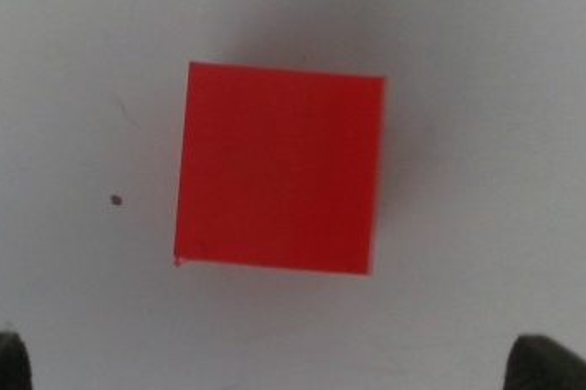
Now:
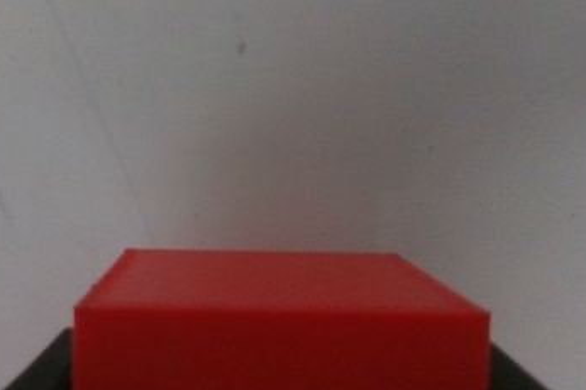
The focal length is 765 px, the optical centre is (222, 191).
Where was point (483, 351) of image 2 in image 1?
on the gripper
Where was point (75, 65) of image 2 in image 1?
out of view
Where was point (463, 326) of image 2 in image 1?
moved
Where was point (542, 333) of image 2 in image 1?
out of view
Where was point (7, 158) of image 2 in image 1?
out of view
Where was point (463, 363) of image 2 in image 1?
on the gripper
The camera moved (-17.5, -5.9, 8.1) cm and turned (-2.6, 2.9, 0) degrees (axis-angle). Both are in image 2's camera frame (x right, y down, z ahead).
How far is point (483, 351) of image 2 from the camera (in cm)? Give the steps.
Match in image 1: it moves with the camera, so can't triangulate
Depth by eye: about 10.0 cm
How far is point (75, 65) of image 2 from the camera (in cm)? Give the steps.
Match in image 1: out of view, so can't triangulate
Depth by eye: about 15.3 cm
